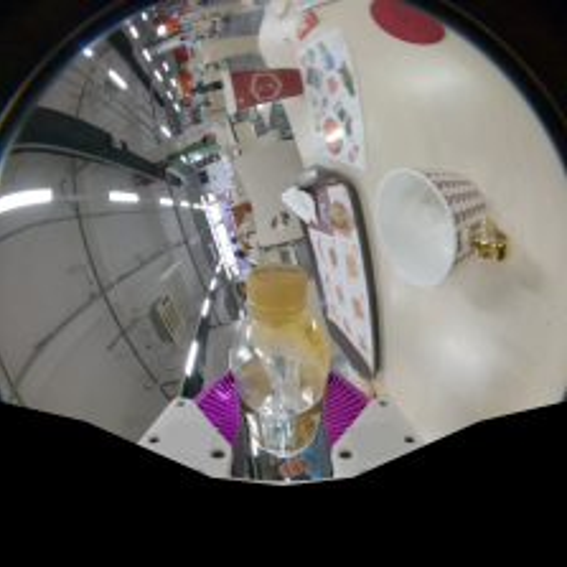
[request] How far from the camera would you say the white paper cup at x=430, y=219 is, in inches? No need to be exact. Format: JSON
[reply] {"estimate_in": 6}
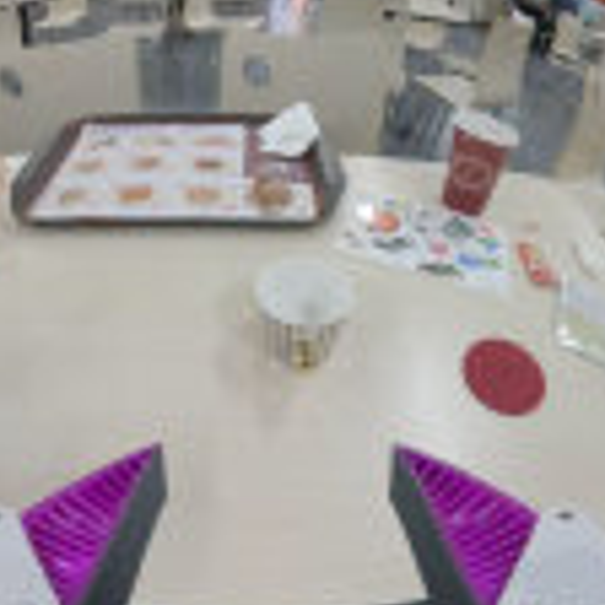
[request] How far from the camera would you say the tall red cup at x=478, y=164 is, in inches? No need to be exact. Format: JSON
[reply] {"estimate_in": 22}
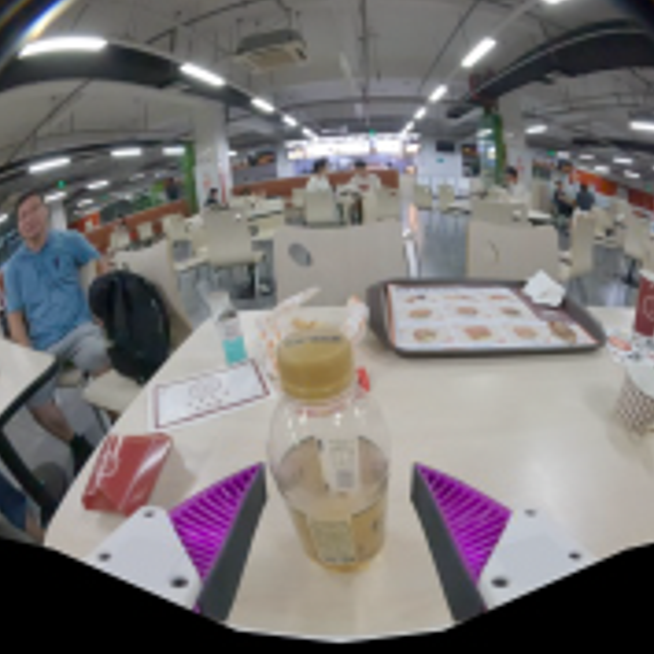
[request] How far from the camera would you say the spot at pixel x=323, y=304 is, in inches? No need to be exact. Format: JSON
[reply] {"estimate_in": 34}
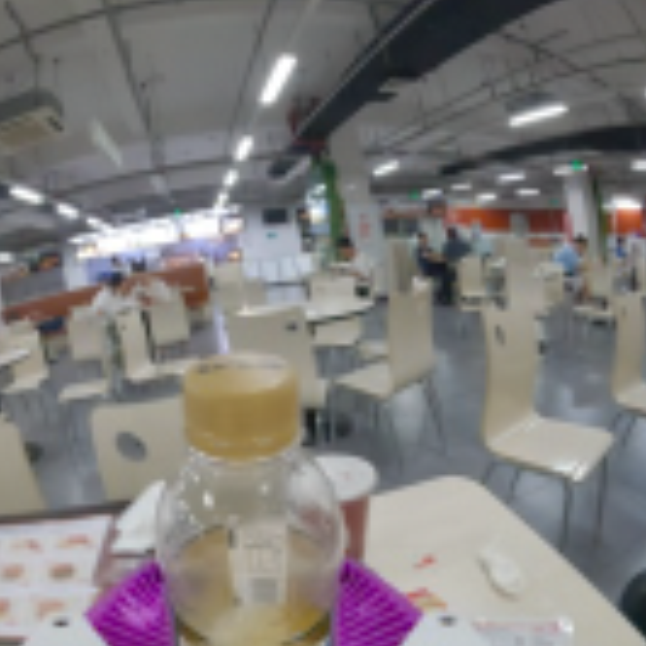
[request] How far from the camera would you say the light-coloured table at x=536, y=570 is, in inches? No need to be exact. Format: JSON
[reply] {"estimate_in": 15}
